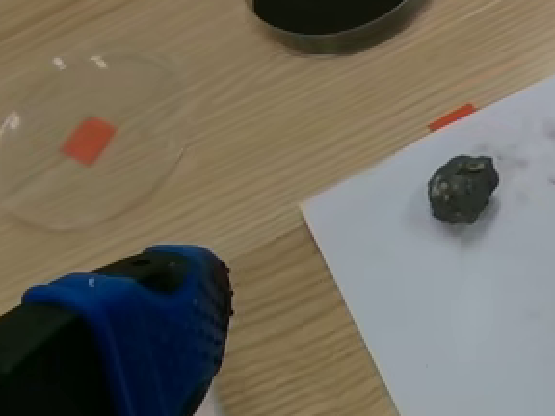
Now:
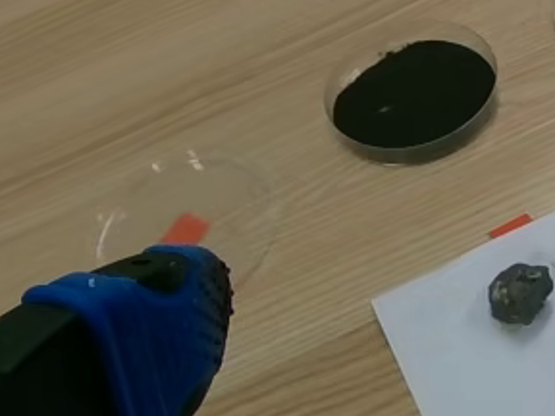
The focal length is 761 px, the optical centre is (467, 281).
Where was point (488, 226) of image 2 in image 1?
[427, 117]
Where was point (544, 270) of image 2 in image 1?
[487, 162]
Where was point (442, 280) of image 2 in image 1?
[377, 179]
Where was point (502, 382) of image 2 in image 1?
[444, 287]
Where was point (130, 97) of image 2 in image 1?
out of view
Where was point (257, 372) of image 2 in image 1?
hidden
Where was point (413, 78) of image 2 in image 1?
out of view
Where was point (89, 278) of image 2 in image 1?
on the gripper
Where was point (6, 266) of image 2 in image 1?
out of view
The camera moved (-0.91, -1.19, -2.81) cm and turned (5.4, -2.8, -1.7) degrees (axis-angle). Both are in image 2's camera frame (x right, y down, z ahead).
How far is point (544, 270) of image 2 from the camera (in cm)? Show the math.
Same point in image 1: (487, 162)
Lens distortion: small
Corrected for the turn = (487, 162) rotated by (-5.4, 2.8, 1.7) degrees = (526, 236)
Shift in y = 236 - 270 = -34 px
Pixels from centre = 236 - 281 = -45 px
Depth = (focal length * move down - pixels from centre * move ahead) / shift = (761 * (-1.19) - (-45) * (-2.81)) / (-34) = (-905.59 - 126.45) / (-34) = -1032.04 / (-34) = 30.4 cm
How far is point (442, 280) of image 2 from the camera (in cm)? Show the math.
Same point in image 1: (377, 179)
Lens distortion: small
Corrected for the turn = (377, 179) rotated by (-5.4, 2.8, 1.7) degrees = (417, 250)
Shift in y = 250 - 280 = -30 px
Pixels from centre = 250 - 281 = -31 px
Depth = (focal length * move down - pixels from centre * move ahead) / shift = (761 * (-1.19) - (-31) * (-2.81)) / (-30) = (-905.59 - 87.11) / (-30) = -992.7 / (-30) = 33.1 cm
